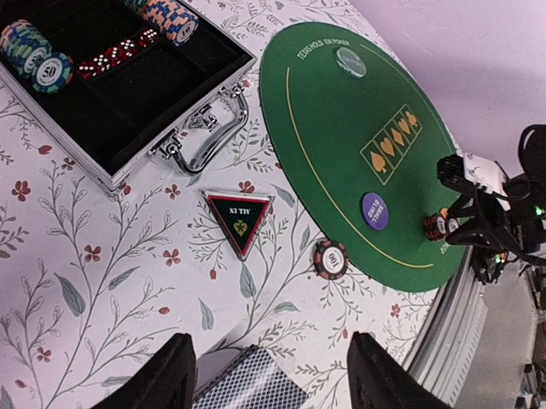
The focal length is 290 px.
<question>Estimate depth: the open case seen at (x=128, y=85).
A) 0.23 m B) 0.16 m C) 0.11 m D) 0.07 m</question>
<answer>A</answer>
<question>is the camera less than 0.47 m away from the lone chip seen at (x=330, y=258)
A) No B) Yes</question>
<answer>B</answer>
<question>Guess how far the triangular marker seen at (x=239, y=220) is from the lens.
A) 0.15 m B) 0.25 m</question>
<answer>B</answer>
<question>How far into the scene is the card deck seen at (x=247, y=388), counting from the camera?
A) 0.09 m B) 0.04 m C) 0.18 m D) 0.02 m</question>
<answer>C</answer>
